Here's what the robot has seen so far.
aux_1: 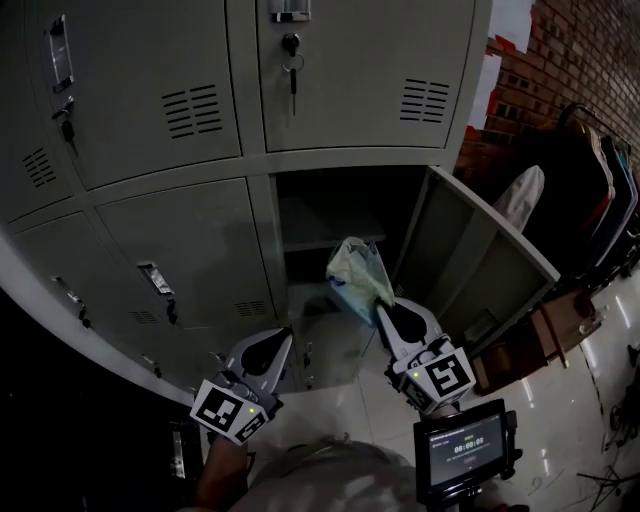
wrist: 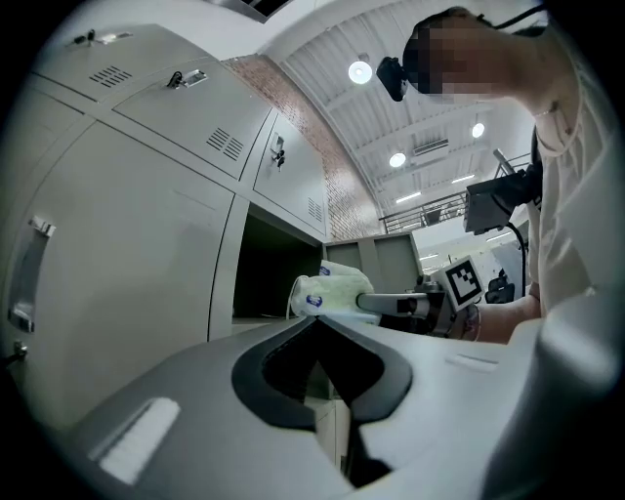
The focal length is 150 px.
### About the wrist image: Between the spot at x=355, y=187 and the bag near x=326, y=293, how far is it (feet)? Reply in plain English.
The distance of the bag near x=326, y=293 from the spot at x=355, y=187 is about 11.2 ft.

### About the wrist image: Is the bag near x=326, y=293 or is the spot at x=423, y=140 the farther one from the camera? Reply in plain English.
Between the bag near x=326, y=293 and the spot at x=423, y=140, the greater distance from the camera belongs to the spot at x=423, y=140.

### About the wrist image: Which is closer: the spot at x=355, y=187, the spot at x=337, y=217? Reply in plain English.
Of the two, the spot at x=355, y=187 and the spot at x=337, y=217, the one nearest the camera is the spot at x=337, y=217.

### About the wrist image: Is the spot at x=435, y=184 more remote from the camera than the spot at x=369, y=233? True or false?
true

